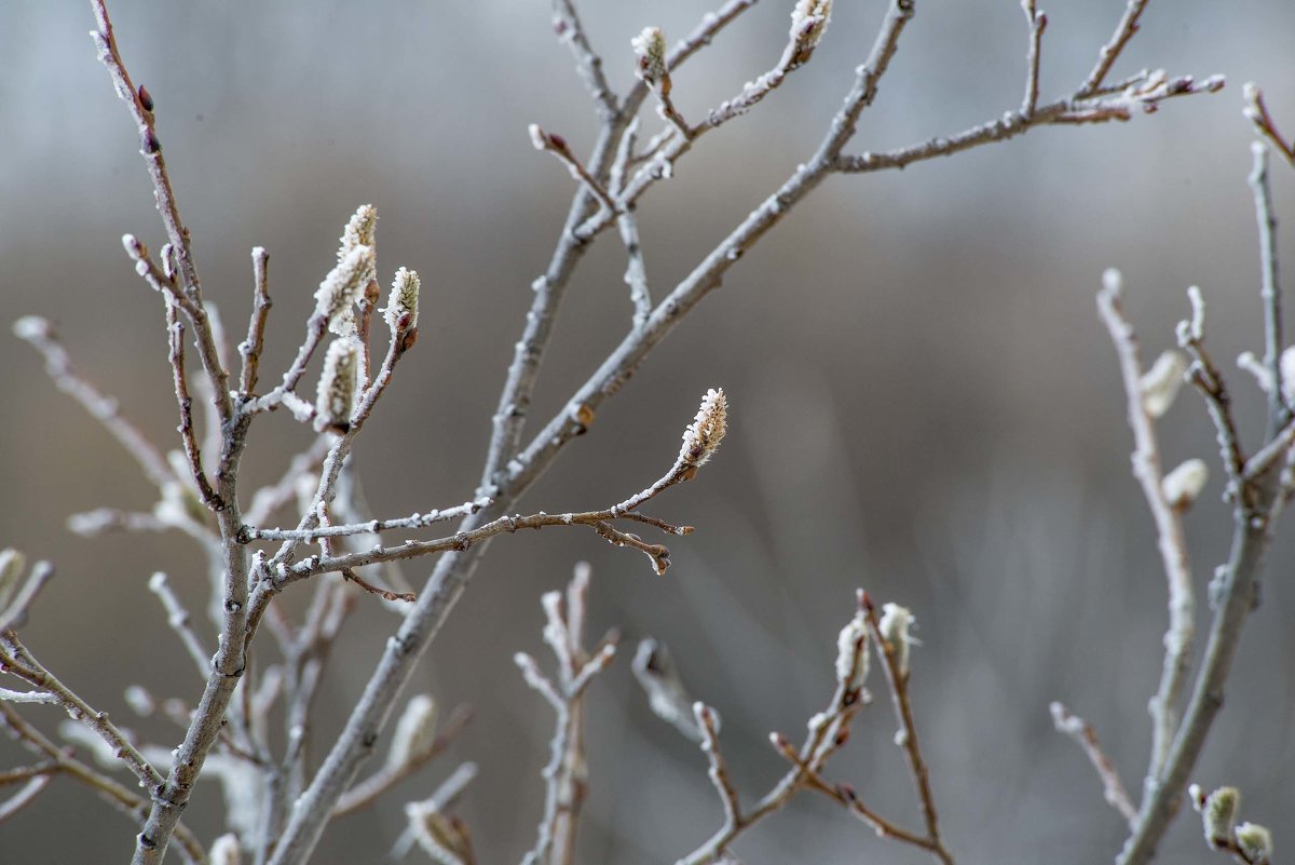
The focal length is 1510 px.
Report the depth value at the bare branch at (1096,760). In inches, please. Don't use digits.
Answer: fifteen inches
From this vantage point, how far off is the vertical branch at (1163,530) (inches)? Don't use digits.
Answer: fifteen inches
